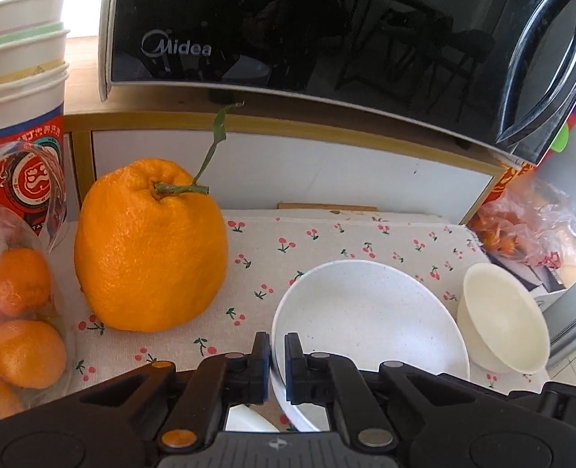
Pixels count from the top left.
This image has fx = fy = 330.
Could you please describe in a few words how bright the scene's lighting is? Bright and fairly even
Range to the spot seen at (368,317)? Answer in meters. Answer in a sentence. Judging by eye, the spot seen at (368,317) is 0.192 metres from the camera.
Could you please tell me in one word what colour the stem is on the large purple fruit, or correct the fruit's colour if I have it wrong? Orange
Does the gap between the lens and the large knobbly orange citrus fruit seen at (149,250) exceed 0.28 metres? no
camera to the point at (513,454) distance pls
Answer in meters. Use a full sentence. The distance between the camera and the point at (513,454) comes out to 0.043 metres.
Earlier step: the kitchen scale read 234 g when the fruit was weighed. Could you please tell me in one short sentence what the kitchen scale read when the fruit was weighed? The kitchen scale read 234 g.
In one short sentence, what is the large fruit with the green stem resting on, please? It is resting on a white cloth with a small red fruit print.
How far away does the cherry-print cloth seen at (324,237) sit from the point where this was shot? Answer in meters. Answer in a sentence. The distance from the camera to the cherry-print cloth seen at (324,237) is 0.296 metres.
